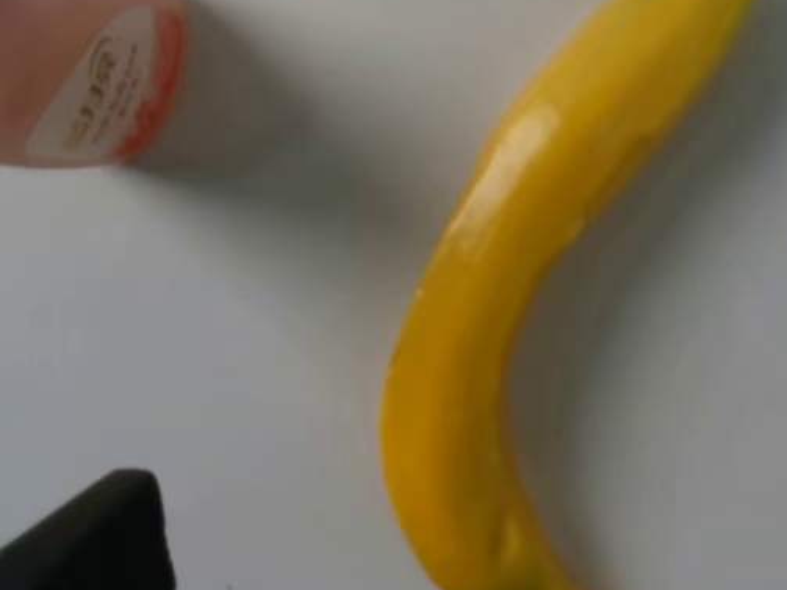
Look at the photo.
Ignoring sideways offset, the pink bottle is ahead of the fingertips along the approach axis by 4.5 in.
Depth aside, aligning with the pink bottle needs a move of 3.6 in left and 1.3 in up.
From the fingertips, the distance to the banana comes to 5.1 in.
